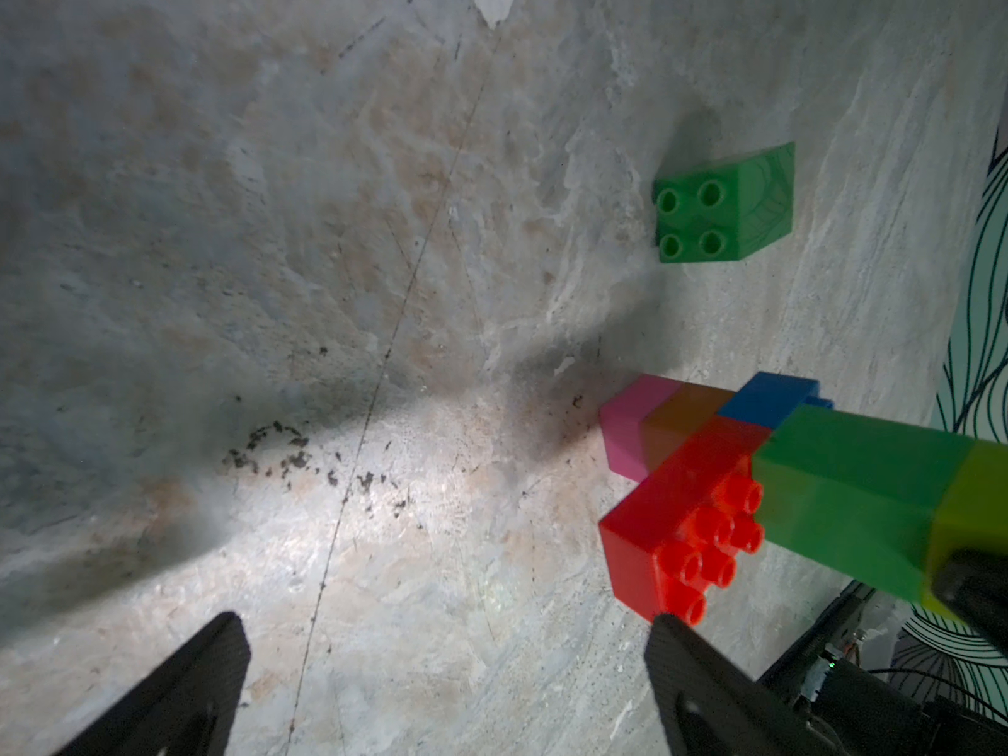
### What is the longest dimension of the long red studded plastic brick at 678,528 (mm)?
Roughly 69 mm.

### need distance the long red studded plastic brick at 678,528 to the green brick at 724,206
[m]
Roughly 0.111 m in a straight line.

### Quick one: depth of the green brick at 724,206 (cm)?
15.4 cm or so.

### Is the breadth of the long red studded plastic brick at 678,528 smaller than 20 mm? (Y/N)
N

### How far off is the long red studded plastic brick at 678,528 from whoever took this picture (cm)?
About 11.8 cm from the camera.

